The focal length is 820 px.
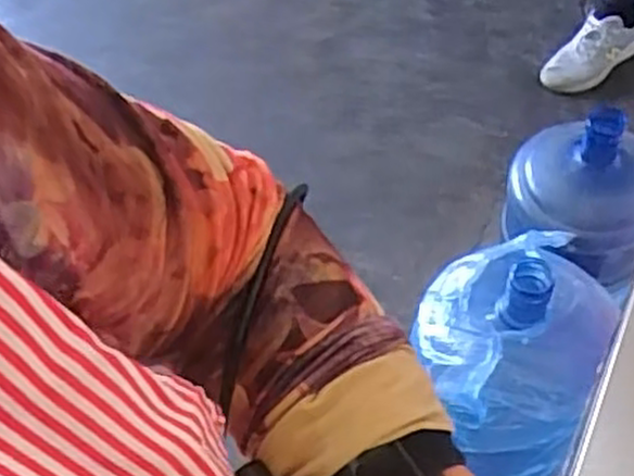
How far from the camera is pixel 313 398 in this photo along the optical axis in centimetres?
32.9

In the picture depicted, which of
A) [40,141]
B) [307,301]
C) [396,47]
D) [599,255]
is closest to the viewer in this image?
[40,141]

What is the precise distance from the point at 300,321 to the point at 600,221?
91.1cm

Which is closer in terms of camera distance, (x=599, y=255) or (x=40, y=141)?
(x=40, y=141)

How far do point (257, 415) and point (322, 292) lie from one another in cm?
5.8

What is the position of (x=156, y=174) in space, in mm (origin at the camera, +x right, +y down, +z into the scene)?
(-57, -22, 304)

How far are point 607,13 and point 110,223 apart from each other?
1717 millimetres

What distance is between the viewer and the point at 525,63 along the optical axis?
1811mm

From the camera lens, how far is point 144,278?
30.1 centimetres

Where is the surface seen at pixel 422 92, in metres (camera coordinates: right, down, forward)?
(0.237, -0.315, 1.812)

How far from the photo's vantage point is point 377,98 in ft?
5.968

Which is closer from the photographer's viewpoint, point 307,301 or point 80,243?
point 80,243

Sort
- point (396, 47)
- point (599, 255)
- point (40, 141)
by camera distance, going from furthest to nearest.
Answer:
1. point (396, 47)
2. point (599, 255)
3. point (40, 141)

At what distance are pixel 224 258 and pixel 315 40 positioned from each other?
5.384 feet

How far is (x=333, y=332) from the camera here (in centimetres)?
34.2

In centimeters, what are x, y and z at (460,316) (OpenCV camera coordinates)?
(18.6, 10.1, 103.6)

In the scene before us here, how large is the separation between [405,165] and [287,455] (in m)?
1.412

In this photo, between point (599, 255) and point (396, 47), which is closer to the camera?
point (599, 255)

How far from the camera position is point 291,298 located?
13.60 inches

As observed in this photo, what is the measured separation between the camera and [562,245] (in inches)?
44.82

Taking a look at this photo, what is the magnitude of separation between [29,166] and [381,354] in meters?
0.159

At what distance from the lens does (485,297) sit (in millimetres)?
1052

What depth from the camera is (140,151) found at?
300mm
